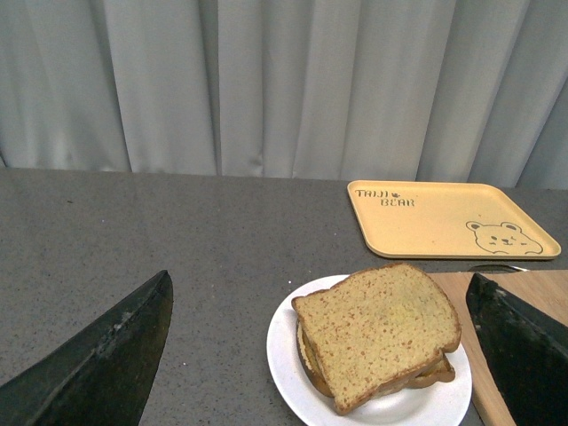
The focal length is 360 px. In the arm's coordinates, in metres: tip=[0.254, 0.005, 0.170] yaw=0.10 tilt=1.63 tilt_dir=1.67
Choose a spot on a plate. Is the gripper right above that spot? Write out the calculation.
Plate: pixel (440, 404)
Where the gripper would land: below the picture
Offset right in the picture ≈ 0.138 m
Offset up in the picture ≈ 0.125 m
Picture right, in the arm's axes = (cos(yaw), sin(yaw)) = (cos(0.10), sin(0.10)) = (0.995, 0.100)
Picture up, in the arm's axes = (-sin(yaw), cos(yaw)) = (-0.100, 0.995)
Move = offset right × picture right + offset up × picture up = 0.138 × (0.995, 0.100) + 0.125 × (-0.100, 0.995) = (0.125, 0.138) m
New position = tip + move = (0.254, 0.005) + (0.125, 0.138) = (0.379, 0.143) m
Distance to move = √(0.125² + 0.138²) = 0.186 m
Lined up (within 0.02 m)? 0.186 ≥ 0.02, so no
